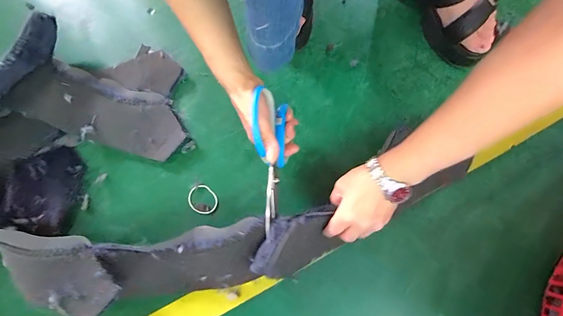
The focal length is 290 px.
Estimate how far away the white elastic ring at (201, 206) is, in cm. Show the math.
Endpoints: (187, 200), (218, 200)
True span: about 4.9 cm
Span in the image = 218 - 187 = 31 px
Depth = focal length * true span / span in the image = 290 * 4.9 / 31 = 45.8 cm
